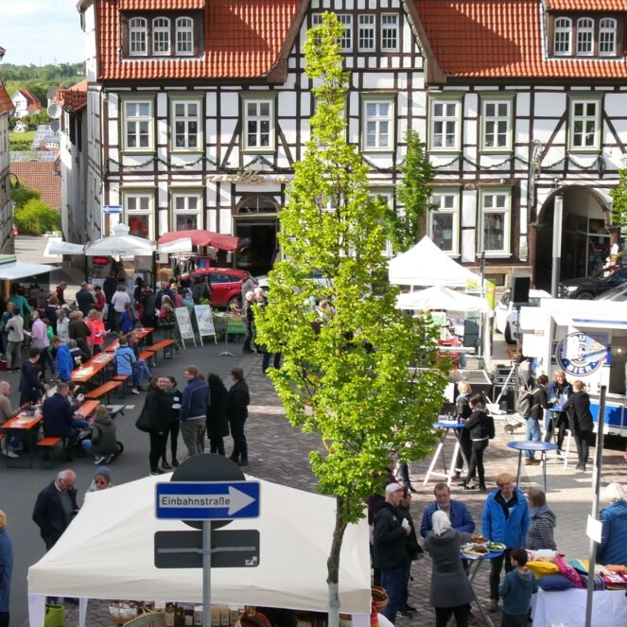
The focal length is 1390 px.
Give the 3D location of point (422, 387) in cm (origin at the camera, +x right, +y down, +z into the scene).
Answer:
(83, 56, 1061)

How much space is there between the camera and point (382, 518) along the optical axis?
45.4ft

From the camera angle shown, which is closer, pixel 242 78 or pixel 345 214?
pixel 345 214

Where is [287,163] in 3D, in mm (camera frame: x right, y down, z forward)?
(-821, -4677, 43517)

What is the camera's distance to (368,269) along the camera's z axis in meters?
10.6

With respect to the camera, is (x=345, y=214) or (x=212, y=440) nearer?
(x=345, y=214)

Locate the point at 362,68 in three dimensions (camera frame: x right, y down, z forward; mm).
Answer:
(1510, -7504, 42879)

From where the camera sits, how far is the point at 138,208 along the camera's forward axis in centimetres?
4357

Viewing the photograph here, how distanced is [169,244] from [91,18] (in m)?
13.5

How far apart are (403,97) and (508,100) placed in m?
3.29

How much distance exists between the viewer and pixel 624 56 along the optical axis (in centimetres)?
4342

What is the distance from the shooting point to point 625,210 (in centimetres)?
4019

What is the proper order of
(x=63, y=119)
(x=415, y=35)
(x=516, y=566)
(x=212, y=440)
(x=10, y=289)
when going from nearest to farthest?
1. (x=516, y=566)
2. (x=212, y=440)
3. (x=10, y=289)
4. (x=415, y=35)
5. (x=63, y=119)

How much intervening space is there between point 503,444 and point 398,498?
9.83 meters

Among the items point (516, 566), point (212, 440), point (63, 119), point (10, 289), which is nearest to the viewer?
point (516, 566)

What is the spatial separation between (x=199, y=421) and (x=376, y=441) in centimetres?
1045

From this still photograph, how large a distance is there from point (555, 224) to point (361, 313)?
19849 millimetres

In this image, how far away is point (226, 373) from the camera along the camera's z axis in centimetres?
2960

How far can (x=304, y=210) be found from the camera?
10.8 metres

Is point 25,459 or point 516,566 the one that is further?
point 25,459

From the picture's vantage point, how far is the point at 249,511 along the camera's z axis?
28.9 feet

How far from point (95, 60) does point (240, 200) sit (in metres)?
6.42

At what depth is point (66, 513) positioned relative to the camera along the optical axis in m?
14.5
